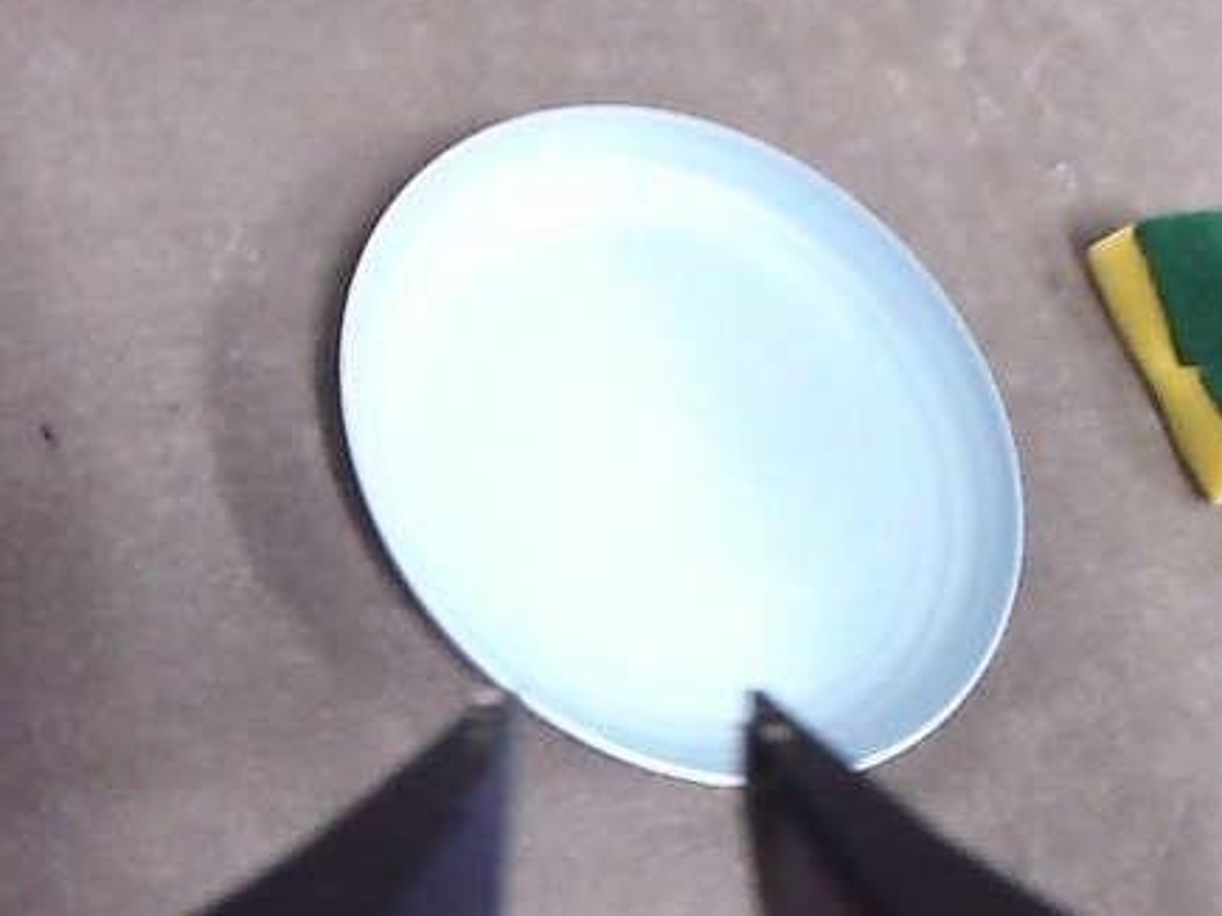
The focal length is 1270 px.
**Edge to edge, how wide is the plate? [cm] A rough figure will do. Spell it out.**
twenty centimetres

